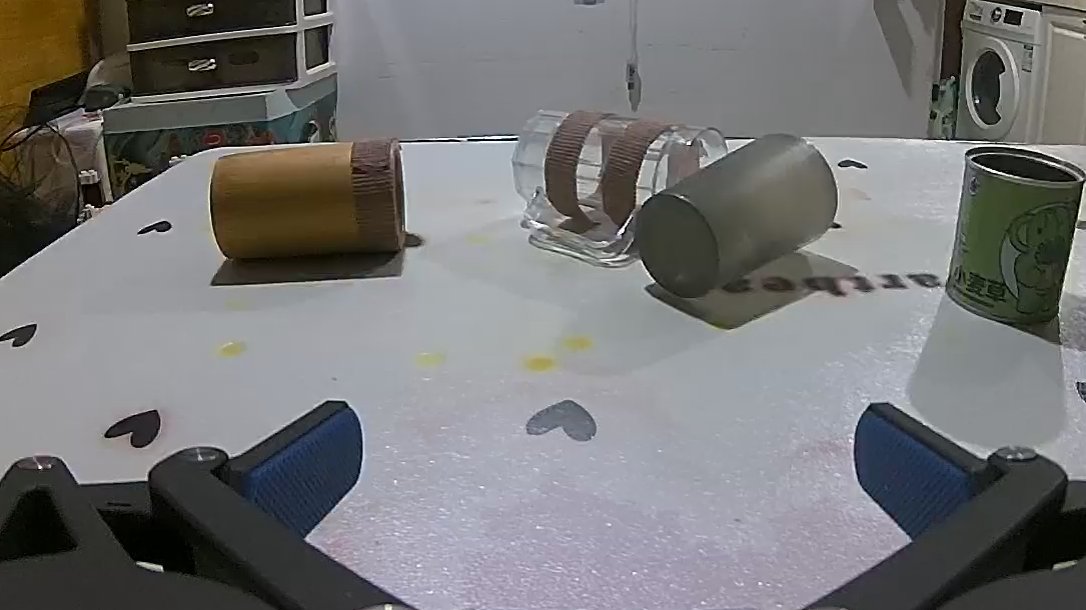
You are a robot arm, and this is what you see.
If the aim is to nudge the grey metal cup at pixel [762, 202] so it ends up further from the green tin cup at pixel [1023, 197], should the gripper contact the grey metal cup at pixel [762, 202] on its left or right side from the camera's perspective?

Right.

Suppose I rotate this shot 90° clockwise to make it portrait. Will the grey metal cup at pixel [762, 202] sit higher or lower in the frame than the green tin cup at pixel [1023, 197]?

Higher.

